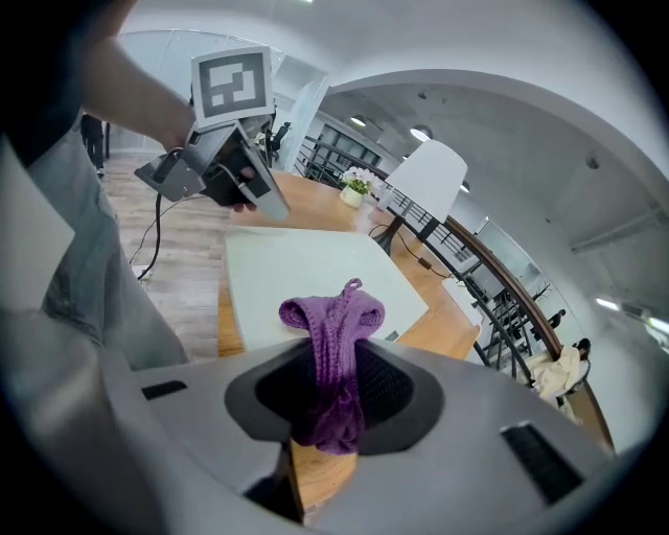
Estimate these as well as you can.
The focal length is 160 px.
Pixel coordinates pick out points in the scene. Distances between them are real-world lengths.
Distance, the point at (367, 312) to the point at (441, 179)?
The distance is about 42.2 centimeters.
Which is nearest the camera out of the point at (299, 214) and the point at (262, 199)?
Pretty sure it's the point at (262, 199).
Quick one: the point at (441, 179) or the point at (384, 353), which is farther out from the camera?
The point at (441, 179) is deeper.
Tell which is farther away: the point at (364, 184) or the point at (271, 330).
Looks like the point at (364, 184).
